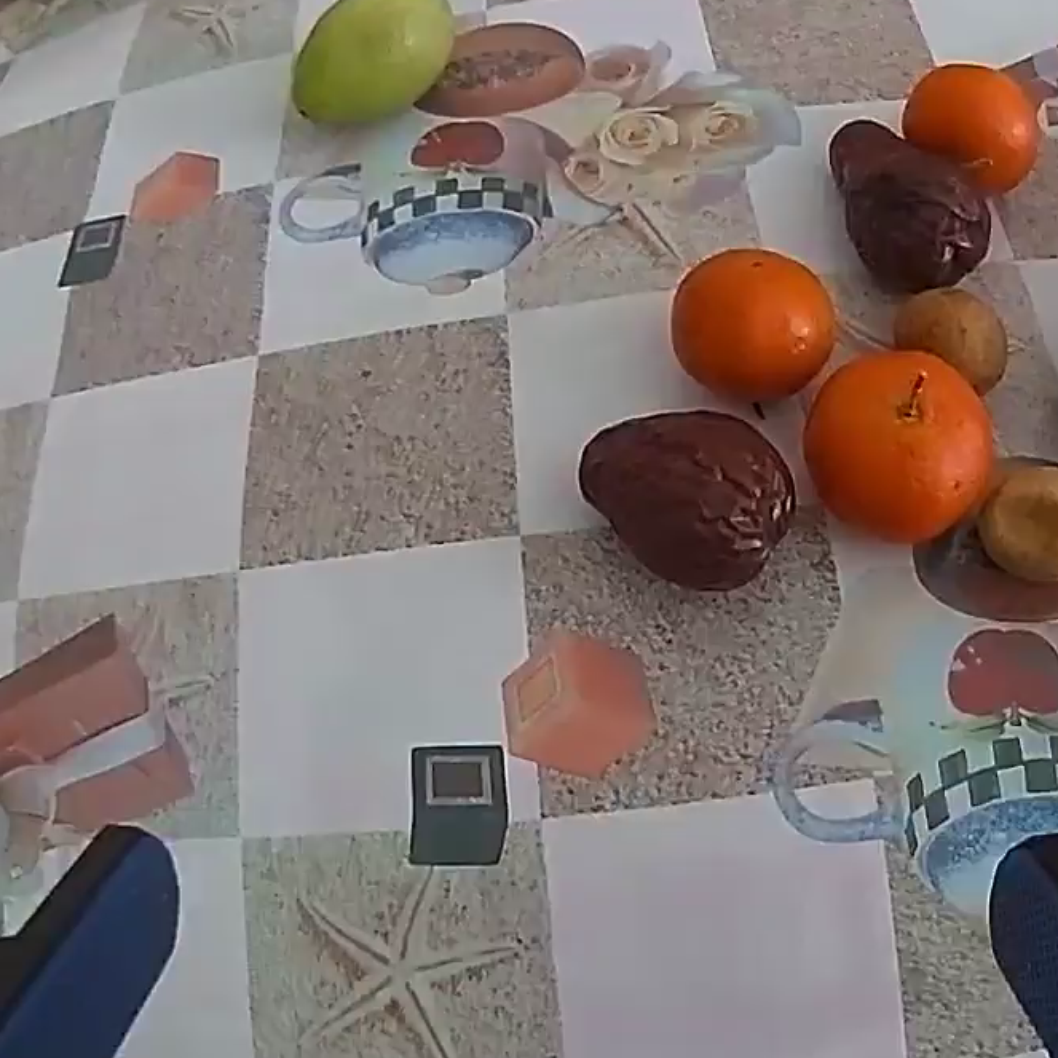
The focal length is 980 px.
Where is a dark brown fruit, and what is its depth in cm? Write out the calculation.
Position in the image: (696, 493)
Edge pixels: (604, 430), (771, 548)
Apparent size = √((771 - 604)² + (548 - 430)²) = 204 px
True size ≈ 4.2 cm
Depth = focal length × true size / apparent size = 980 × 4.2 / 204 = 20.2 cm
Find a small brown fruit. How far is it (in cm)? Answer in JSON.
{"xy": [943, 319], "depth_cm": 20.2}
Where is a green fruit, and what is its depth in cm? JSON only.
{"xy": [377, 47], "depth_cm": 24.7}
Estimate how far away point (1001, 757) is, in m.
0.187
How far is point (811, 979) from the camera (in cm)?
17.6
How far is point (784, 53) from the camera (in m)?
0.268
